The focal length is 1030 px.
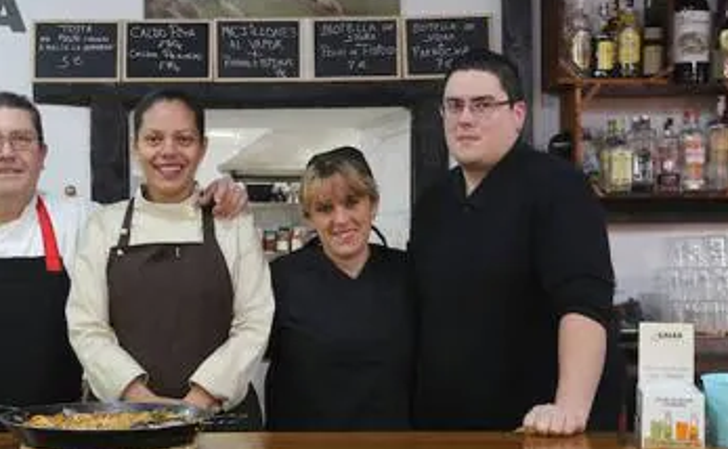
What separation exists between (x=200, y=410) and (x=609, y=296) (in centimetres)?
93

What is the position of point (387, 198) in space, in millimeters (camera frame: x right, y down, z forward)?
(98, -113, 4522)

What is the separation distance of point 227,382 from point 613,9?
251 cm

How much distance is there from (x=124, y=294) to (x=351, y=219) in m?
0.57

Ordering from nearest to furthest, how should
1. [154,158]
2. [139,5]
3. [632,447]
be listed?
[632,447] < [154,158] < [139,5]

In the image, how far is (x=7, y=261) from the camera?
99.2 inches

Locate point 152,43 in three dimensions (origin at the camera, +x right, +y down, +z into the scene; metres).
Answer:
(-0.84, -0.72, 4.06)

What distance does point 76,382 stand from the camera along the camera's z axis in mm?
2597

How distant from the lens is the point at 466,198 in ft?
8.23

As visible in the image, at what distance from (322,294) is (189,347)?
349mm

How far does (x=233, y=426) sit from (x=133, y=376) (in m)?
0.32

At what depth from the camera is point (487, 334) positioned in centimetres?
244

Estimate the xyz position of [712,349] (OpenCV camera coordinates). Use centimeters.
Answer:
(123, 44, 377)

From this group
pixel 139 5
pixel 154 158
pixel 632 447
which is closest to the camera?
pixel 632 447

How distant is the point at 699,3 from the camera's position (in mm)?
4066

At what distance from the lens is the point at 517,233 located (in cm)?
241

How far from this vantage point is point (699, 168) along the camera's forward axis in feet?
13.1

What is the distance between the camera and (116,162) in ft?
13.4

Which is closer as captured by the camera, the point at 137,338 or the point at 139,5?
the point at 137,338

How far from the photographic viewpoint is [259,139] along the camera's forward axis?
15.9 feet

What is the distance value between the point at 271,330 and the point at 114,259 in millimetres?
424

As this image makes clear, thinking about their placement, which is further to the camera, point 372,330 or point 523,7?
point 523,7
